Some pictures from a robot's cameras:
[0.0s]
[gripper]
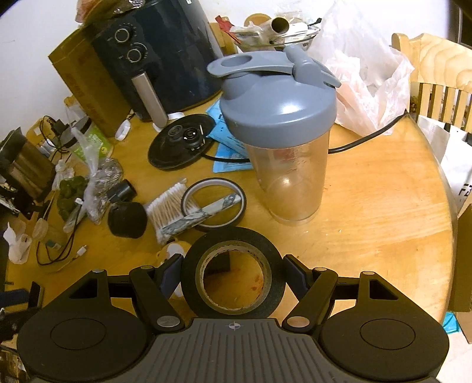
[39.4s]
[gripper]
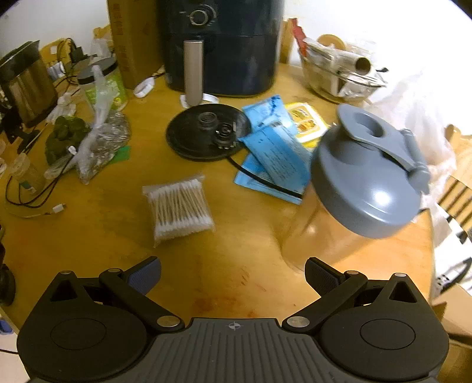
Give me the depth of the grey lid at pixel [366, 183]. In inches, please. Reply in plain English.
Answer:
It's about 4.4 in away.
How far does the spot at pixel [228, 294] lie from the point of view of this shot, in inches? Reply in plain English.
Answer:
The spot at pixel [228, 294] sits about 9.8 in away.
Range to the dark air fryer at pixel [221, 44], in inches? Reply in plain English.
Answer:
Close to 12.8 in.
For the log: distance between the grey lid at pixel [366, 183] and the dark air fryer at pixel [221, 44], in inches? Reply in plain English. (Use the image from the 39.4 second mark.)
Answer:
Around 14.3 in.
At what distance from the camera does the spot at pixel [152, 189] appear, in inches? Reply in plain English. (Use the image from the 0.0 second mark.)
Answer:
It's roughly 15.1 in from the lens.
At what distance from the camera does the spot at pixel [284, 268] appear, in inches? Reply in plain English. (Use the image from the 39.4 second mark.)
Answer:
Estimated at 10.5 in.
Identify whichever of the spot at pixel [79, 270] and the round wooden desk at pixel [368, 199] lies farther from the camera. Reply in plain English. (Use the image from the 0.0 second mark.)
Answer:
The spot at pixel [79, 270] sits farther back.
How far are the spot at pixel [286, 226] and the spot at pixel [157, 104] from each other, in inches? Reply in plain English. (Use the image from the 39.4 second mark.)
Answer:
Roughly 14.6 in.
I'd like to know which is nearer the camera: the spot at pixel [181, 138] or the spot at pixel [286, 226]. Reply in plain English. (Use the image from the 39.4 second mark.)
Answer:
Should be the spot at pixel [286, 226].
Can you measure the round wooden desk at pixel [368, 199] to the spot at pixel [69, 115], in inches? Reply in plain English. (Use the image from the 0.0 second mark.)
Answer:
Somewhere around 45.7 in.
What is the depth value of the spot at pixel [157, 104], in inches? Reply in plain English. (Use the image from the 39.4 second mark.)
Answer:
17.0 in, roughly.
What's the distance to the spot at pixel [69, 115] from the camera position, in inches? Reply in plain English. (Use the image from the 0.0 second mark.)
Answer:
Looks like 30.1 in.
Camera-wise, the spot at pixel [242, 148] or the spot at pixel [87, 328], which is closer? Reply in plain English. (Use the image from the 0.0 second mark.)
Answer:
The spot at pixel [87, 328] sits closer.
